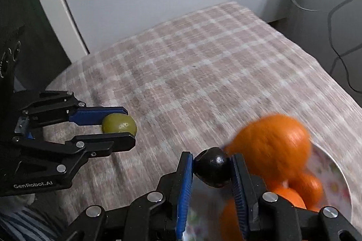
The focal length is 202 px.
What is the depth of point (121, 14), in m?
0.338
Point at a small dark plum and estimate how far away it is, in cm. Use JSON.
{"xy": [212, 167], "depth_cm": 11.3}
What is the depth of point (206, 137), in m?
0.242
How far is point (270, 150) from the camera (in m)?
0.137
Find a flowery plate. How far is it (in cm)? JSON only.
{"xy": [337, 179], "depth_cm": 17.8}
